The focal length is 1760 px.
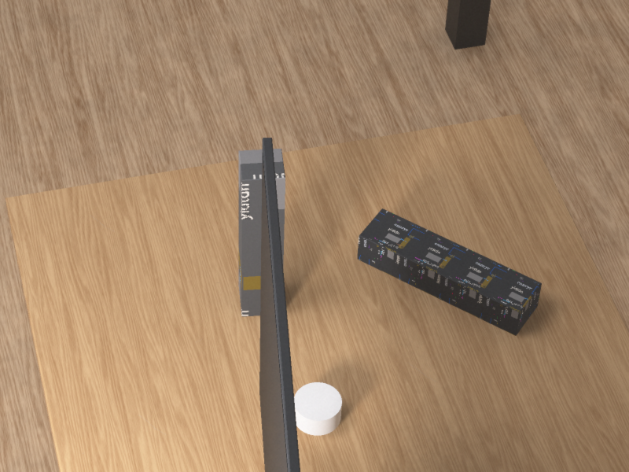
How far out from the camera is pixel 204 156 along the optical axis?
323.2 centimetres

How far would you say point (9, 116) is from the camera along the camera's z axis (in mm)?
3290

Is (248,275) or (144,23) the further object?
(144,23)

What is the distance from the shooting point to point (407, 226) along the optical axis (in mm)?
1916

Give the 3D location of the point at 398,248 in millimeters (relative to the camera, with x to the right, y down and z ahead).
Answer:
(90, 13, 1894)

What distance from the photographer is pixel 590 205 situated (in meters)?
3.177

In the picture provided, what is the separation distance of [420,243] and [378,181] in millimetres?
143

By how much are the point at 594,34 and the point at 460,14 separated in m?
0.299

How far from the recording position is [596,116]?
3339 mm

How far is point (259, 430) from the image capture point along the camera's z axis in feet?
5.813

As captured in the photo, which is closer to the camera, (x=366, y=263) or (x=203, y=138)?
(x=366, y=263)

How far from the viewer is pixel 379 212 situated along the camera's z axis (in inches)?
75.94

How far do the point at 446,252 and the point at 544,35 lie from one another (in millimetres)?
1684

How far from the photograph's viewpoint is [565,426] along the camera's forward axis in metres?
1.787

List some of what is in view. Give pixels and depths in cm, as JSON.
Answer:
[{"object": "box", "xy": [449, 271], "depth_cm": 187.3}]

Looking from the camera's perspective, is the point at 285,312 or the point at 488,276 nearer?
the point at 285,312

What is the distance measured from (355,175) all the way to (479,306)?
247 millimetres

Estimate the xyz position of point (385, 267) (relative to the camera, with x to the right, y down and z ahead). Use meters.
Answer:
(0.077, 0.035, 1.915)
